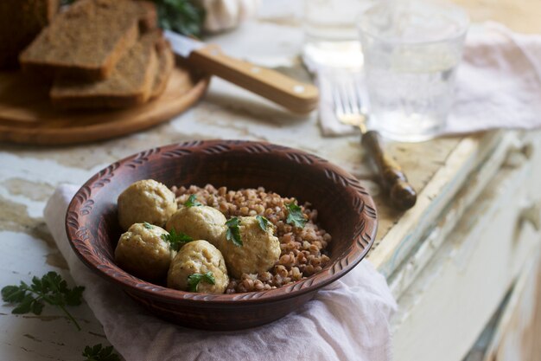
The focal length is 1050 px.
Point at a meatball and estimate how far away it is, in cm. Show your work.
Position in the image: (251, 248)
Edges: (229, 271), (273, 228)
Span in the image = √((273 - 229)² + (271 - 228)²) = 62 px
Real span ≈ 4.0 cm
Distance from the camera = focal length · real span / span in the image = 1050 · 4.0 / 62 = 67.7 cm
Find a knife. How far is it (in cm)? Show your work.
Position in the image: (245, 74)
Edges: (164, 34), (316, 105)
Span in the image = √((316 - 164)² + (105 - 34)²) = 168 px
Real span ≈ 16.3 cm
Distance from the camera = focal length · real span / span in the image = 1050 · 16.3 / 168 = 101.9 cm
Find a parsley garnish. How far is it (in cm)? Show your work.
Position in the image: (176, 239)
Edges: (162, 237), (193, 240)
Span in the image = √((193 - 162)² + (240 - 237)²) = 31 px
Real span ≈ 2.0 cm
Distance from the camera = focal length · real span / span in the image = 1050 · 2.0 / 31 = 67.7 cm
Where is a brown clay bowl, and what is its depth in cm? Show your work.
Position in the image: (234, 174)
Edges: (66, 226), (377, 218)
Span in the image = √((377 - 66)² + (226 - 218)²) = 311 px
Real span ≈ 21.6 cm
Distance from the camera = focal length · real span / span in the image = 1050 · 21.6 / 311 = 72.9 cm
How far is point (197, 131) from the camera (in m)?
0.97
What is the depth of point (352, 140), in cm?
94.6
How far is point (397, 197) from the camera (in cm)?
82.4
